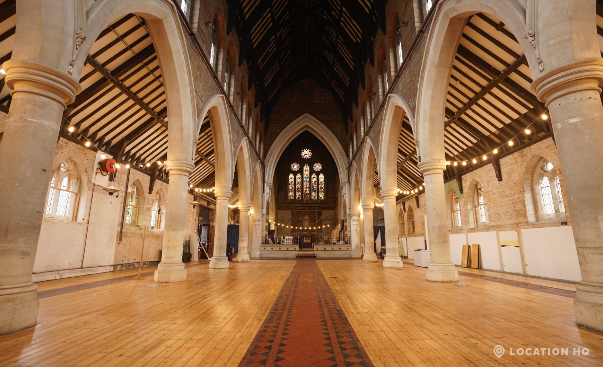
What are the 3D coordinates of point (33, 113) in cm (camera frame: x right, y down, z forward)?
(-314, -83, 335)

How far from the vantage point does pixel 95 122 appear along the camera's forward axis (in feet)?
29.5

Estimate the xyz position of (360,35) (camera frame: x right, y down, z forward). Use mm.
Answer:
(3165, -7982, 15430)

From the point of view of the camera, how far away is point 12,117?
3.30 metres

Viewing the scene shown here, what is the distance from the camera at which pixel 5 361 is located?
7.53 feet

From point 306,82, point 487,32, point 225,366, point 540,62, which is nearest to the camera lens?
point 225,366

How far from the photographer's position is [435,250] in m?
7.33

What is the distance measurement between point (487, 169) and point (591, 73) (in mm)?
9145

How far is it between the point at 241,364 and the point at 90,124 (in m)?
9.60

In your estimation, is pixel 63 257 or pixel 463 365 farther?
pixel 63 257

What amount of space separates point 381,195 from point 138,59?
9.45 meters

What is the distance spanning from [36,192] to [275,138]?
19.5 metres

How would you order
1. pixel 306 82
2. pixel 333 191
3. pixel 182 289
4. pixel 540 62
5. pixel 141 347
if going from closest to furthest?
pixel 141 347, pixel 540 62, pixel 182 289, pixel 306 82, pixel 333 191

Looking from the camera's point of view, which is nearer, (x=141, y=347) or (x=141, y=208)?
(x=141, y=347)

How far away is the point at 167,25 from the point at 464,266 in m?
13.7

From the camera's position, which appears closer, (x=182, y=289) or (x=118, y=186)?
(x=182, y=289)

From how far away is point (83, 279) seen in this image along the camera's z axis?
7.98 meters

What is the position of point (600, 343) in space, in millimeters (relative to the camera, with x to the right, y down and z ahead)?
(2827, 1517, 2705)

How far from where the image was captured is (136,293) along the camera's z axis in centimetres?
557

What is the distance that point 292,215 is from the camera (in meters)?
32.2

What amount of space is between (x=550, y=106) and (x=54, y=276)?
11643 millimetres

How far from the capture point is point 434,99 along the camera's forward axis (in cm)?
767

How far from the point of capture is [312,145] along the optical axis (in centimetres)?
3306
